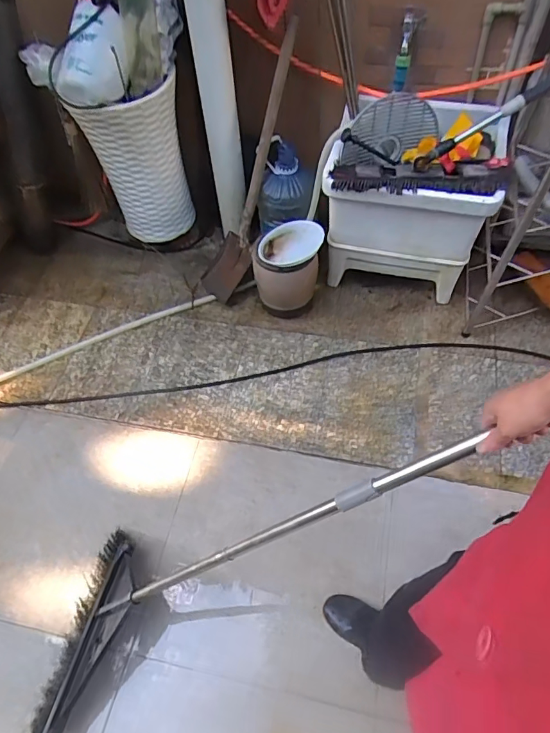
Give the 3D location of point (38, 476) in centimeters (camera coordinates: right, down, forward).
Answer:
(-69.3, 32.4, 135.2)

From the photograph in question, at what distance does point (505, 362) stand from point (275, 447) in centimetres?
81.3

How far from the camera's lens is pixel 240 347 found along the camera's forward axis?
5.274 ft

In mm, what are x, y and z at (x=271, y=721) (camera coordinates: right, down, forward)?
(-7, 795, 1016)

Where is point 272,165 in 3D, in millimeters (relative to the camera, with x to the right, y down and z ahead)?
(-8, -630, 1488)

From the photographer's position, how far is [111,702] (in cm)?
108.3

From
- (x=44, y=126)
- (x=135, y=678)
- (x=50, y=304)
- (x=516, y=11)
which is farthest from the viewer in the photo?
(x=50, y=304)

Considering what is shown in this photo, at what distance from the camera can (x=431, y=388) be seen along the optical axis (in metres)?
1.500

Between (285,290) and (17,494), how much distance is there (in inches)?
40.35

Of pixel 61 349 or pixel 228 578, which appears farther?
pixel 61 349

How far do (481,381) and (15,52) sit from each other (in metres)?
1.678

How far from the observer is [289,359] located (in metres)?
1.571

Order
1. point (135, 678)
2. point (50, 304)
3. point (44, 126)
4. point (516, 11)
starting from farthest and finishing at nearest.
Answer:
point (50, 304), point (44, 126), point (516, 11), point (135, 678)

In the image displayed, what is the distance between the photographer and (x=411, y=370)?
1.527 m

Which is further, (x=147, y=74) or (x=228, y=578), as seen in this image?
(x=147, y=74)

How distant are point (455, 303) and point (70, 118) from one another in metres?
1.378

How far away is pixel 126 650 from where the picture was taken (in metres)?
1.160

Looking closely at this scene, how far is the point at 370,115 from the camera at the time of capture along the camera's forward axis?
1316 millimetres

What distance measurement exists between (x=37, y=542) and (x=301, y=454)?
781 mm

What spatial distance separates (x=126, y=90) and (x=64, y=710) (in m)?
1.578

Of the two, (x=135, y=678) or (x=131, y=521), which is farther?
(x=131, y=521)

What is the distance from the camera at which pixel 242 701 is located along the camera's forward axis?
104.0 cm

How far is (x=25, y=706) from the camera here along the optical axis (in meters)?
1.053
